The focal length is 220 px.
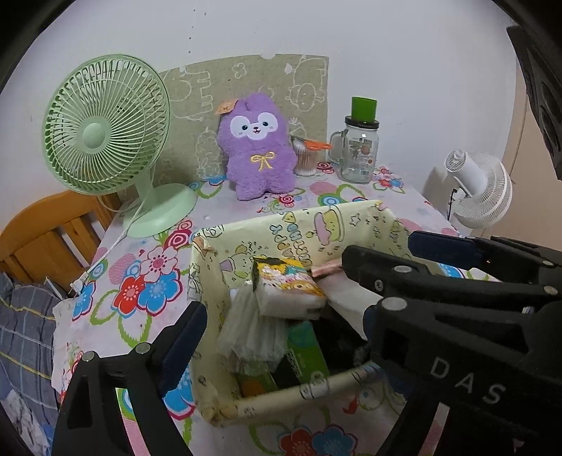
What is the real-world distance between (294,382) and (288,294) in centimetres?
7.1

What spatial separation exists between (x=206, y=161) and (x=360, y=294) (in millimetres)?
457

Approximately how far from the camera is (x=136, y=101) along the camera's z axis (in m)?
0.177

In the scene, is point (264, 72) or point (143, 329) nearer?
point (143, 329)

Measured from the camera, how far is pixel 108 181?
0.227 metres

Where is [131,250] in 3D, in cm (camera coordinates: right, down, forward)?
(-26.8, 1.0, 31.4)

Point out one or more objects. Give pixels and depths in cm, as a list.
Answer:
- cream cartoon-print box [316,224]: 21.2 cm
- pink pack [326,270]: 19.0 cm
- yellow tissue pack [288,284]: 16.9 cm
- green pack [301,350]: 15.1 cm

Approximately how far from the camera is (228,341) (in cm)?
13.6

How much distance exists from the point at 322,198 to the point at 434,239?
29.5cm

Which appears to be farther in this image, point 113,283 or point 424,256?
point 113,283

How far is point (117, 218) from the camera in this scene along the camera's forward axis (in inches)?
15.46

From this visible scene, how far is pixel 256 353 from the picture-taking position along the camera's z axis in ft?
0.419

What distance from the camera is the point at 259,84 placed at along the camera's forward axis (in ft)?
1.211

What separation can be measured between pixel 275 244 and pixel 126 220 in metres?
0.348

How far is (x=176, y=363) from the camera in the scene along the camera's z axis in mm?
69

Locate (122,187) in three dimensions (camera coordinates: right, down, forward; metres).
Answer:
(-0.253, -0.091, 0.261)

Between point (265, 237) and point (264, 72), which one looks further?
point (264, 72)

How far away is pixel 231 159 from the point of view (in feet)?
1.234
